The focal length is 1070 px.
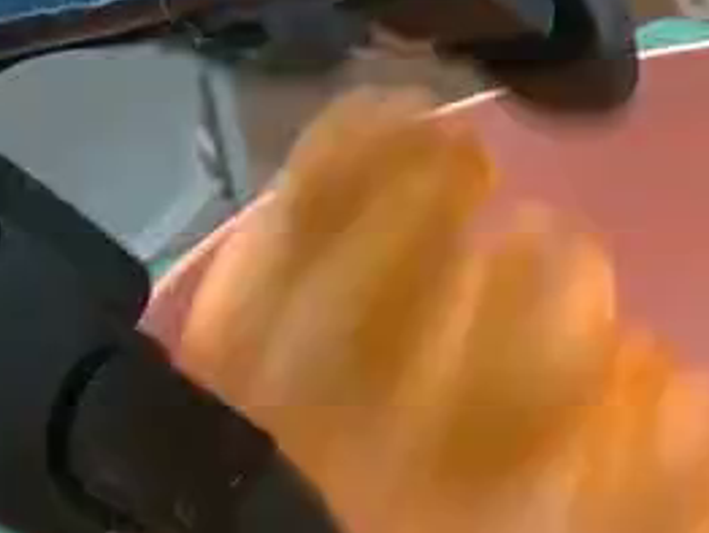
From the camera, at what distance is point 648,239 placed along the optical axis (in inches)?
9.71

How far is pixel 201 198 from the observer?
1004 mm

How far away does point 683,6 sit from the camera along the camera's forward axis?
6.410ft

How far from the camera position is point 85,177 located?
91.1cm

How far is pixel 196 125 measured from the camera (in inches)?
38.60
